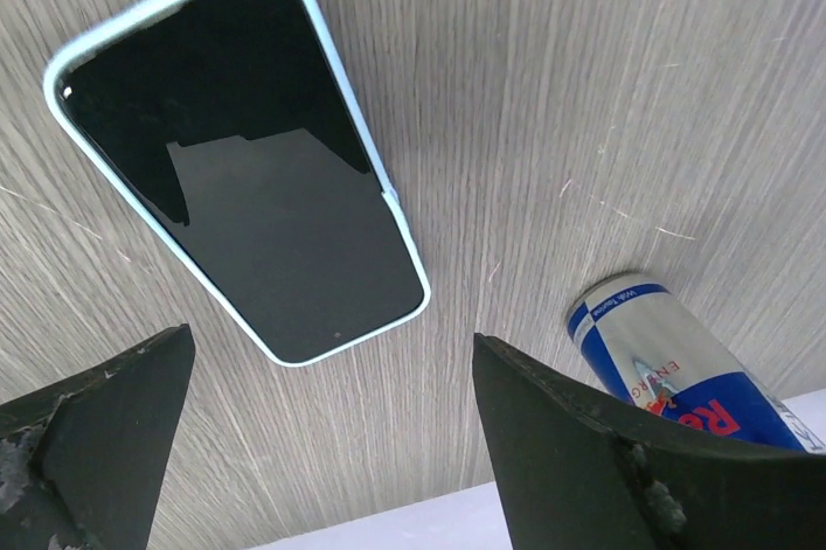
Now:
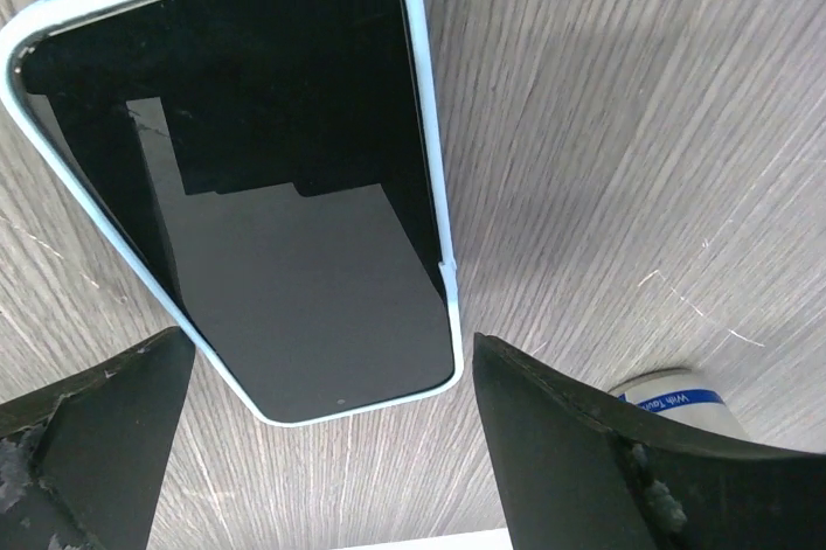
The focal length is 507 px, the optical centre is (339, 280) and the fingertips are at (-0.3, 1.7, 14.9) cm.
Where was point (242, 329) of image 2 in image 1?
[244, 275]
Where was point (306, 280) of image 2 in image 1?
[285, 223]
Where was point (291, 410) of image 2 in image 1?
[299, 349]
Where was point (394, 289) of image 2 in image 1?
[354, 220]
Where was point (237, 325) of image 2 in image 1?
[240, 271]
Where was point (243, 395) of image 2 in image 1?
[257, 338]
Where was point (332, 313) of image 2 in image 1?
[311, 250]
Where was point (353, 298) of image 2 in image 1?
[325, 233]
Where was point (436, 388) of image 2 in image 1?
[413, 311]
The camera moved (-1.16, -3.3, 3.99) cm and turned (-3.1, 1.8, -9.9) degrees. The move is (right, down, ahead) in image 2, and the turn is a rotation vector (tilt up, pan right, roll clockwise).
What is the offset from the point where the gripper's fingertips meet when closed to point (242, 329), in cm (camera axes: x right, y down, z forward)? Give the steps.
Same point in image 1: (244, 275)
Lens distortion: small
With the camera's turn undone = (244, 275) rotated by (3.1, -1.8, 9.9) degrees = (232, 230)
Shift in y = 230 - 329 = -99 px
Pixels from centre = 230 - 280 = -50 px
Depth = (focal length * move down - pixels from centre * move ahead) / shift = (507 * (-3.3) - (-50) * 3.99) / (-99) = (-1673.1 - (-199.5)) / (-99) = -1473.6 / (-99) = 14.9 cm
Right of the camera = (x - centre x) * depth / focal length = (242 - 339) * 14.9 / 507 = -2.9 cm
Down from the camera = (y - centre y) * depth / focal length = (329 - 280) * 14.9 / 507 = 1.4 cm
From the fingertips = (right, down, depth) - fingertips = (-2.9, 1.4, 14.9) - (-0.3, 1.7, 14.9) = (-2.6, -0.3, 0.0) cm
If I closed now, would that point be between the fingertips? maybe
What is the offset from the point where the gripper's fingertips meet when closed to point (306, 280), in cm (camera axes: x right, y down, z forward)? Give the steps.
Same point in image 1: (285, 223)
Lens distortion: small
With the camera's turn undone = (285, 223) rotated by (3.1, -1.8, 9.9) degrees = (282, 185)
Shift in y = 185 - 280 = -95 px
Pixels from centre = 185 - 280 = -95 px
Depth = (focal length * move down - pixels from centre * move ahead) / shift = (507 * (-3.3) - (-95) * 3.99) / (-95) = (-1673.1 - (-379.05)) / (-95) = -1294.05 / (-95) = 13.6 cm
Right of the camera = (x - centre x) * depth / focal length = (306 - 339) * 13.6 / 507 = -0.9 cm
Down from the camera = (y - centre y) * depth / focal length = (280 - 280) * 13.6 / 507 = 0.0 cm
From the fingertips = (right, down, depth) - fingertips = (-0.9, 0.0, 13.6) - (-0.3, 1.7, 14.9) = (-0.6, -1.7, -1.3) cm
If I closed now, would that point be between the fingertips? no
